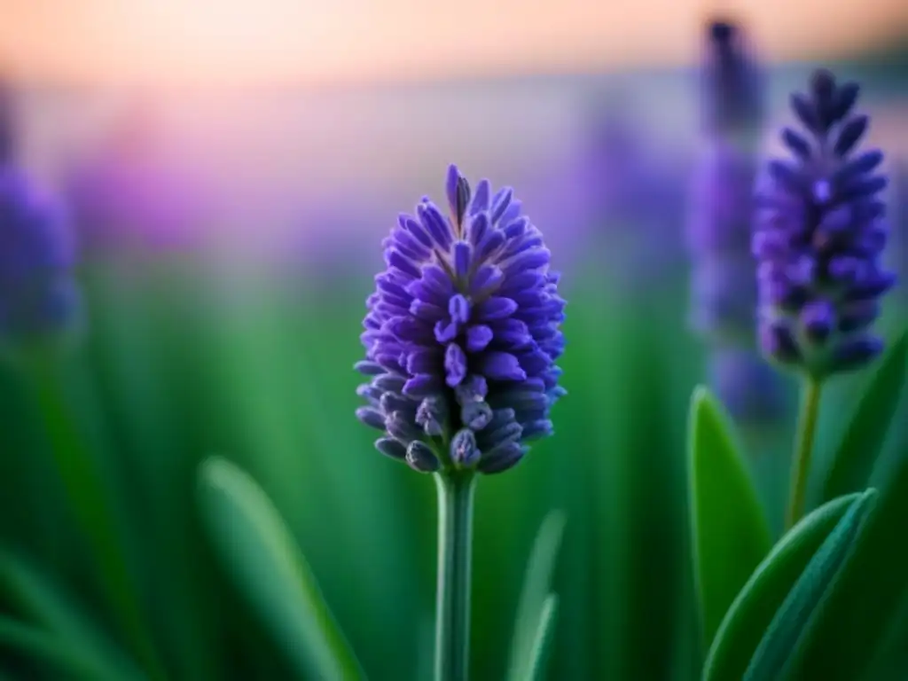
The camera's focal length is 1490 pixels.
How far is it from the green stem at 803,450 over to the green leaf at 720,512?
Approximately 1.5 cm
How far is point 192,427 from point 191,578?
Approximately 3.5 cm
Which is closer to the camera if you compare point 186,520 and the green stem at 803,450?
The green stem at 803,450
closest to cam between point 468,223 and point 191,578?
Point 468,223
how far away is the green leaf at 720,512 from the camera in this shot
Approximately 18.4 cm
